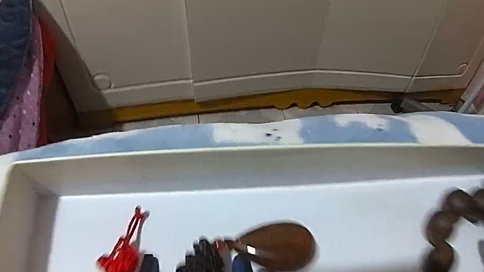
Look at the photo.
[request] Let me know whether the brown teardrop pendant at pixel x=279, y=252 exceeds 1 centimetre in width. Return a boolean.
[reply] True
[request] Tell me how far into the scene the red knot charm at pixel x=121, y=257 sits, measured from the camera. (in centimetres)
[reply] 14.2 centimetres.
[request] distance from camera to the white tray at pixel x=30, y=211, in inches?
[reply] 6.1 inches.
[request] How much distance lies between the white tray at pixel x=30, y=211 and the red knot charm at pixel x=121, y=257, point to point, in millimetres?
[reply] 55 millimetres.
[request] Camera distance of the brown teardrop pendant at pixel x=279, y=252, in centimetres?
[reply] 14.4 centimetres.
